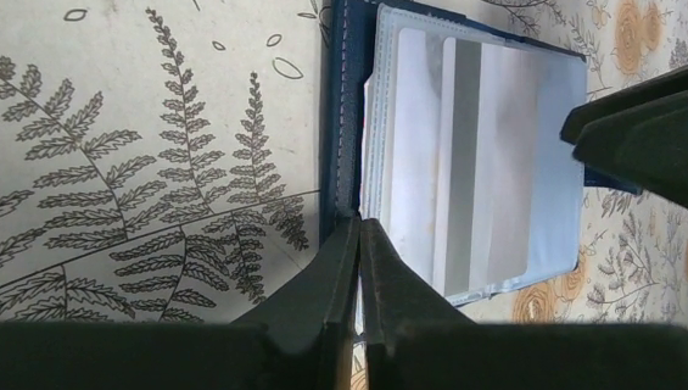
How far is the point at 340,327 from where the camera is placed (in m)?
0.07

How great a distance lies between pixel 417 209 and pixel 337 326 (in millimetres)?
92

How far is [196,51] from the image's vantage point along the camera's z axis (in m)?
0.12

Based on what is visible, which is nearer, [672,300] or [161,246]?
[161,246]

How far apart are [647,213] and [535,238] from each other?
17.2 cm

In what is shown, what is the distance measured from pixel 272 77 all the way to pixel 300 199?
33mm

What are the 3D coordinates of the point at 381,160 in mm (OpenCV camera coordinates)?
(11, -10, 153)

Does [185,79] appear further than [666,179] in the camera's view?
No

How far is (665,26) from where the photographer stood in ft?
1.09

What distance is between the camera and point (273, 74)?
0.440 feet

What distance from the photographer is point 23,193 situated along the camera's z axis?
0.330 ft

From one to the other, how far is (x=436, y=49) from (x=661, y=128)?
7.5 cm

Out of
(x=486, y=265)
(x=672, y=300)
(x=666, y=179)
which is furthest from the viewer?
(x=672, y=300)

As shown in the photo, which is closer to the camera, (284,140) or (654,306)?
(284,140)

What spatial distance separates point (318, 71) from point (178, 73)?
40 mm

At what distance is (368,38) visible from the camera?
14.7cm

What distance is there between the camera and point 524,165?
0.657 ft

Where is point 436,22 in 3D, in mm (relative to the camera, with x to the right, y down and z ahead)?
(29, -55, 161)

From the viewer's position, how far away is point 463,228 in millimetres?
179

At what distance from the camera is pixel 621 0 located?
0.28m

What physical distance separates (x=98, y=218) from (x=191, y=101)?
0.03m

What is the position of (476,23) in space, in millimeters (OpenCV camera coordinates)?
(48, -62, 184)

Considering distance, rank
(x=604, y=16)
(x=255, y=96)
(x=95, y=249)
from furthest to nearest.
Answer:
1. (x=604, y=16)
2. (x=255, y=96)
3. (x=95, y=249)
